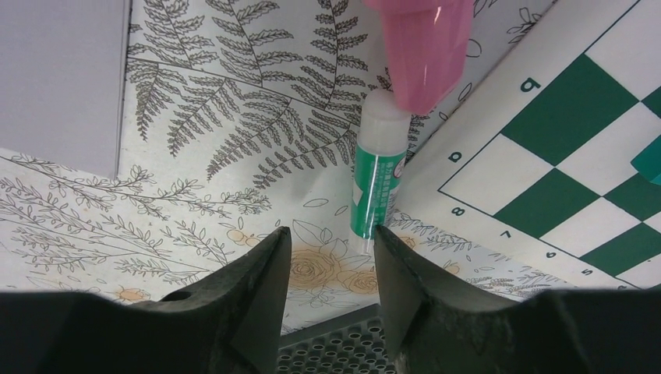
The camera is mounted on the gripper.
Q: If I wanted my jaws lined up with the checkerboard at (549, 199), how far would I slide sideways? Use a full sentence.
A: The left/right displacement of the checkerboard at (549, 199) relative to the tool tip is 4.2 inches to the right.
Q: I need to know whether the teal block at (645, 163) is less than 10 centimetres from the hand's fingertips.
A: nope
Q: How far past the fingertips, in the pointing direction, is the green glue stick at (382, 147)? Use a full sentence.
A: For the fingertips to be even with the green glue stick at (382, 147), the arm must advance 0.3 inches.
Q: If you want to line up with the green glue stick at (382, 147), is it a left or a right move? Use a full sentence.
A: Relative to the end effector, the green glue stick at (382, 147) falls on the right.
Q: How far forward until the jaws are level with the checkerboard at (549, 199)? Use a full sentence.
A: Counting only the direction the gripper points, the checkerboard at (549, 199) is ahead of the jaw tips by 0.8 inches.
